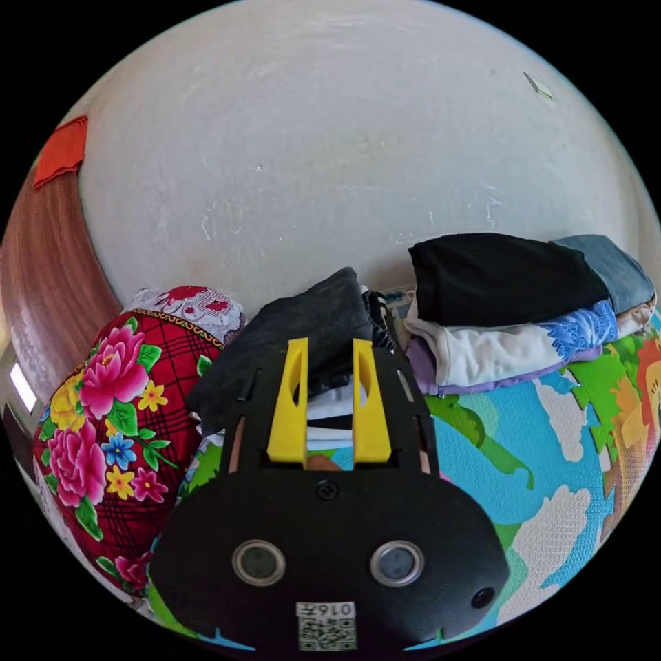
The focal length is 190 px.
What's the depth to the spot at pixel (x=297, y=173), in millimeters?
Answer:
Around 390 millimeters.
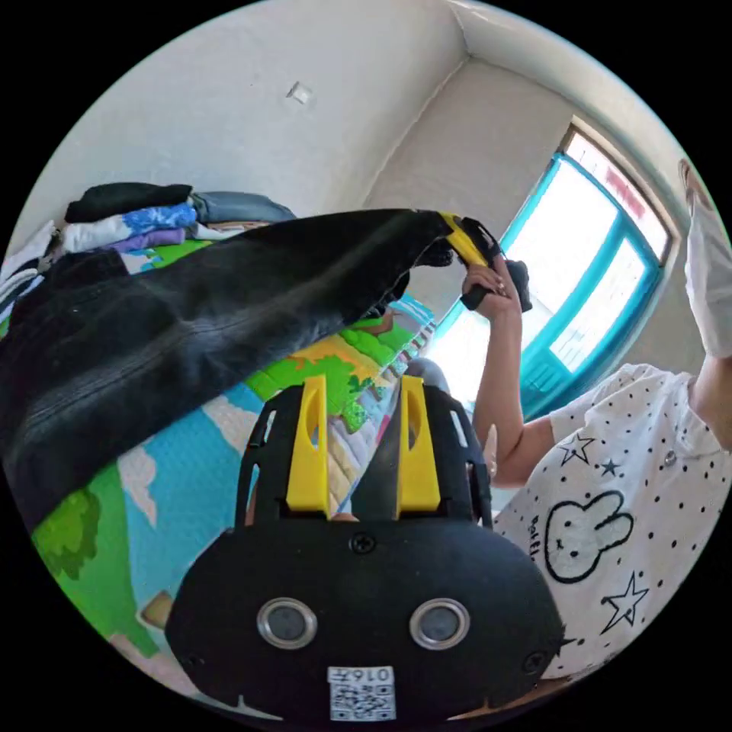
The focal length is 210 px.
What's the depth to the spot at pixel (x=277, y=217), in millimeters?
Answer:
Around 622 millimeters.
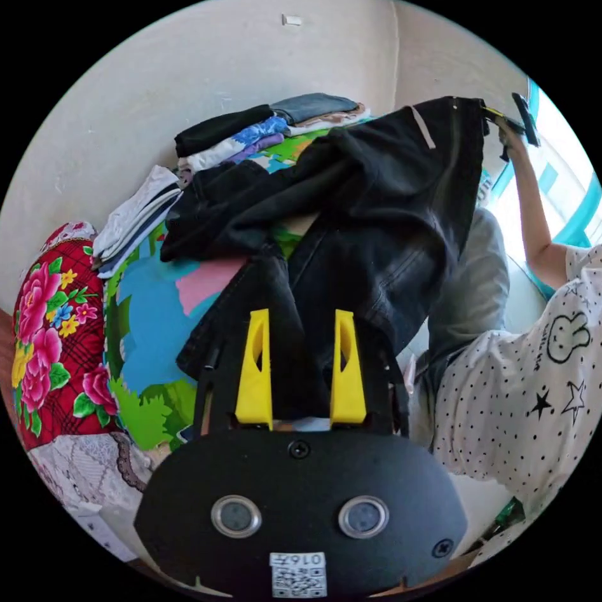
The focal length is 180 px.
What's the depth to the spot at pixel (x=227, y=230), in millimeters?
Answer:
Around 302 millimeters.
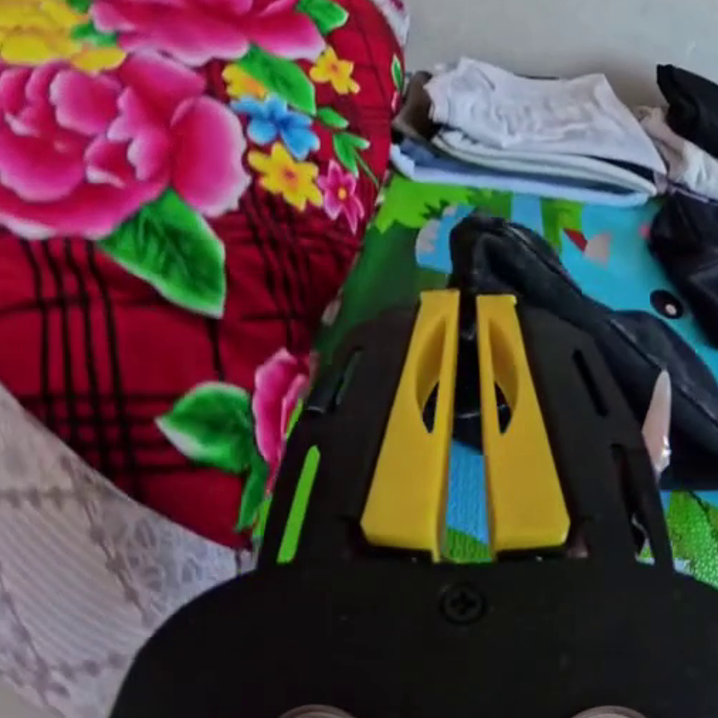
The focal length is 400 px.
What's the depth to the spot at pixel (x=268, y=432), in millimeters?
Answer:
Around 274 millimeters.
